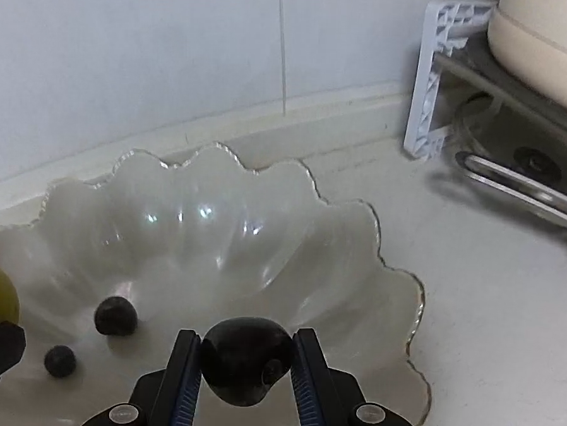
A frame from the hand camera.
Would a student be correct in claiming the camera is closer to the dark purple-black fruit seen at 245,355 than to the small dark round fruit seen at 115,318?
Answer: yes
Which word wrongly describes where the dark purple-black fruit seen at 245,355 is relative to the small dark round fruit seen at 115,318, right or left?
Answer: left
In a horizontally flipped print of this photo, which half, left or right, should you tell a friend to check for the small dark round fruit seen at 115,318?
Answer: right
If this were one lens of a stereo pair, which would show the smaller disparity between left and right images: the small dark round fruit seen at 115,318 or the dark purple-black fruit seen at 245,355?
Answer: the small dark round fruit
